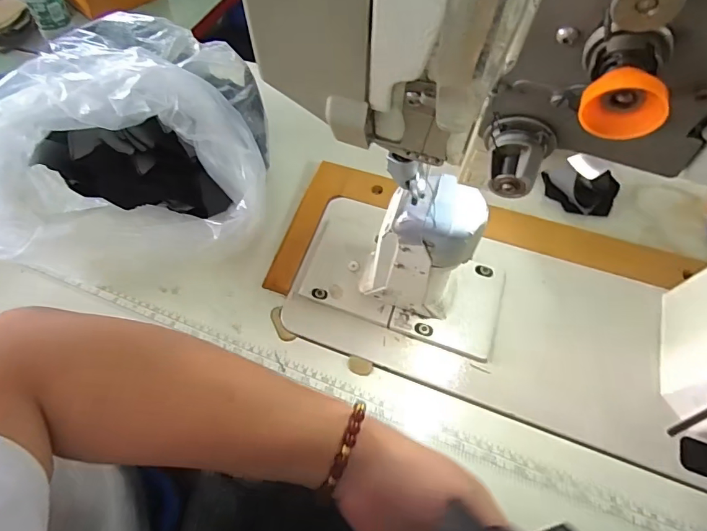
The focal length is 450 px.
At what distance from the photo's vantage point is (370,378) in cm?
46.7

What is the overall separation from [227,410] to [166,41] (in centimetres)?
45.8

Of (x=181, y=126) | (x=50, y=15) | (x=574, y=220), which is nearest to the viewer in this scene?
(x=181, y=126)

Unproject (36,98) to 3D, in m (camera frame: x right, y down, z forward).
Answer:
(-0.318, -0.167, 0.406)

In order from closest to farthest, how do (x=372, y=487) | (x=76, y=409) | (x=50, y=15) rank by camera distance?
(x=76, y=409)
(x=372, y=487)
(x=50, y=15)

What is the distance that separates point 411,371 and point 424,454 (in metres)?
0.175

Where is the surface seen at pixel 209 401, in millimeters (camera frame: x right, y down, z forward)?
(-88, 80, 277)

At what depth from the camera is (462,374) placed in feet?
1.552

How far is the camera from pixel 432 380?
1.546 ft

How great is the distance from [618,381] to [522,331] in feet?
0.299

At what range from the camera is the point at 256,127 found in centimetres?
55.0

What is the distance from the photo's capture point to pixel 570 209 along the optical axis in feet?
1.958

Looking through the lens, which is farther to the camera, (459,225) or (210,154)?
(210,154)

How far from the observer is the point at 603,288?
50.3 cm

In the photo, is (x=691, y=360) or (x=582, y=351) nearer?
(x=691, y=360)

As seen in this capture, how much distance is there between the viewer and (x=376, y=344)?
48.1 centimetres

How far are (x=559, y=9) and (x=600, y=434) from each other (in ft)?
1.324

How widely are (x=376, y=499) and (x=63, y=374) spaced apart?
0.197 m

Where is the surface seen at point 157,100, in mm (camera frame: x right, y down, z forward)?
(-189, -158, 401)

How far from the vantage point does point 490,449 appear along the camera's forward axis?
1.444 feet

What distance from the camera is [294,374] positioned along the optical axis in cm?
46.1

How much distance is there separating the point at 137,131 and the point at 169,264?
0.155 meters

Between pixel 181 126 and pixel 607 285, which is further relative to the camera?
pixel 607 285
